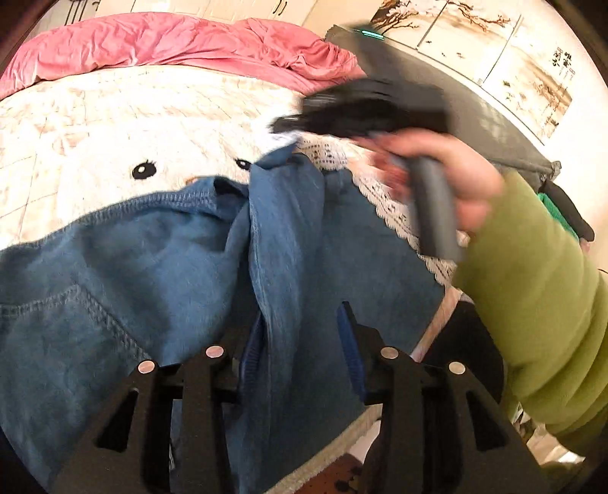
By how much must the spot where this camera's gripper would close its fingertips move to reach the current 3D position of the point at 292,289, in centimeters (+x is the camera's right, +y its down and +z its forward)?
(-0.5, -1.2, 0.4)

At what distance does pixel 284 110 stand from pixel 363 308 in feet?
1.47

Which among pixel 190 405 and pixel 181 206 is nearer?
pixel 190 405

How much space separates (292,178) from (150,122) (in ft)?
0.71

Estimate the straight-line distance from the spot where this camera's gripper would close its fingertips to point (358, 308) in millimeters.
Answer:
58

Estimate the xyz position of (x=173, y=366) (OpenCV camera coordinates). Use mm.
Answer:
(-49, 44, 71)

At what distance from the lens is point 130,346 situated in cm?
8.1

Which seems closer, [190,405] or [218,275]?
[190,405]

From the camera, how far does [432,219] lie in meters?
0.16

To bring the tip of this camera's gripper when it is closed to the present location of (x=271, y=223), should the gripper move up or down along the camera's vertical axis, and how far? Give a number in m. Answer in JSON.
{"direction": "up", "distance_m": 0.053}

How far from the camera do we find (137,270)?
0.349 feet

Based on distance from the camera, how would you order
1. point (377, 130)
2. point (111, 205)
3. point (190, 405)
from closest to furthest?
point (190, 405) → point (111, 205) → point (377, 130)

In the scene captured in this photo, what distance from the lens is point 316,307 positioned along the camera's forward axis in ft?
0.50

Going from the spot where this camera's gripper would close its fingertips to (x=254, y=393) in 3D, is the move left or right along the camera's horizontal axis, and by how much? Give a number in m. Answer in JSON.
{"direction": "left", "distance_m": 0.022}

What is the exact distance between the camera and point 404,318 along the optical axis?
18.7 cm

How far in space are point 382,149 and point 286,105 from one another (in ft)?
1.38

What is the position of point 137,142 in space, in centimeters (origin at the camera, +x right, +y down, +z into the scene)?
(-18.0, -12.0, 18.8)

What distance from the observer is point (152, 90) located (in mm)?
281

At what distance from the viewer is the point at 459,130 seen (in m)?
1.01

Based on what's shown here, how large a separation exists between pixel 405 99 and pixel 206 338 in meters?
0.19

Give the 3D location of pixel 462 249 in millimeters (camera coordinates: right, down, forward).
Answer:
(131, -2, 158)

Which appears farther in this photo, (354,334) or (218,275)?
(218,275)

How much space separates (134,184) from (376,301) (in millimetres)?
230

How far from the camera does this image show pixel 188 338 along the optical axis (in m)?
0.10

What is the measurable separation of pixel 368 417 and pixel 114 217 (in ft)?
0.73

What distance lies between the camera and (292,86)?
2.228 ft

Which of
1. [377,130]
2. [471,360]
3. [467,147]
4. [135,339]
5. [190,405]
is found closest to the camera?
[190,405]
